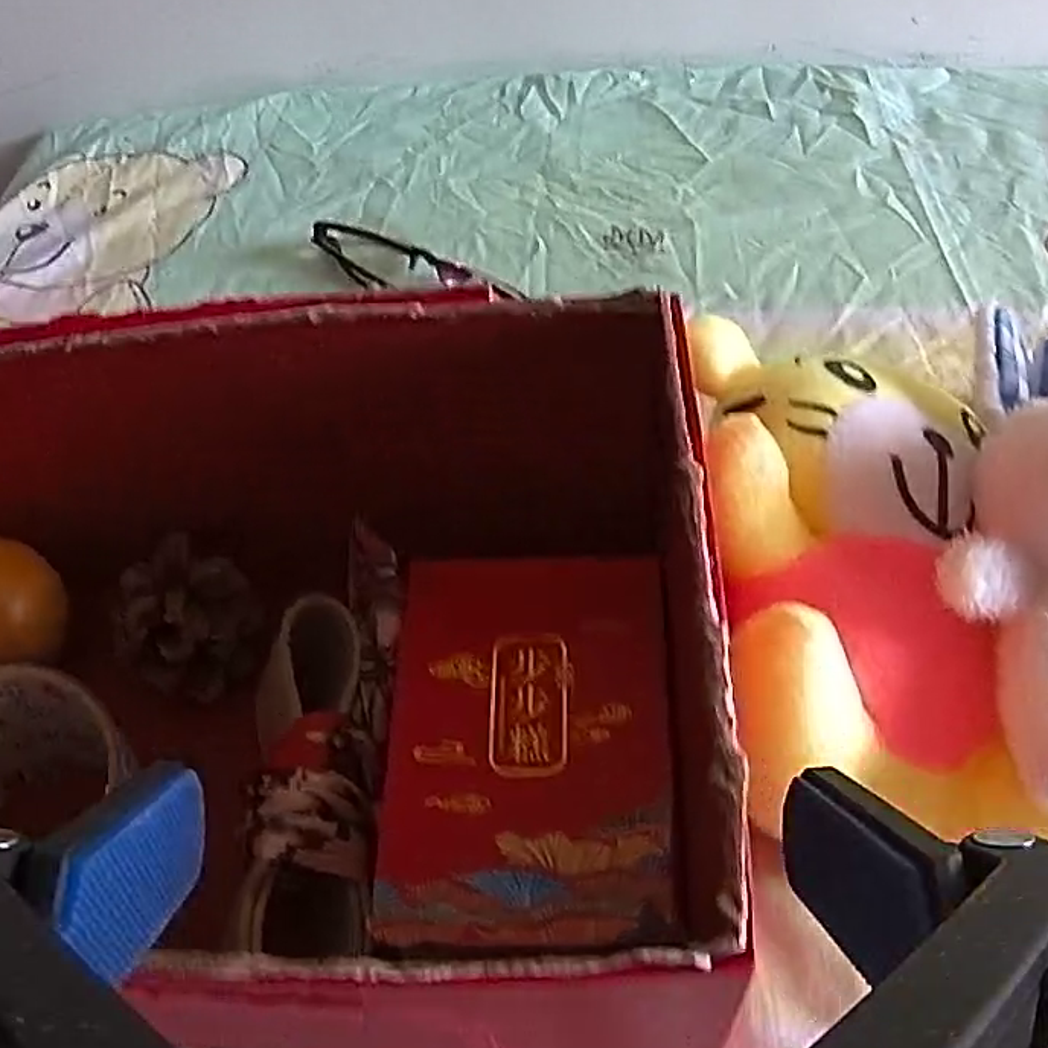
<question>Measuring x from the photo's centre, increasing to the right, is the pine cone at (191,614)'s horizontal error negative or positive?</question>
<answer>negative</answer>
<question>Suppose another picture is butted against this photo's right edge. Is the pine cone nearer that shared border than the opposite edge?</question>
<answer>no</answer>
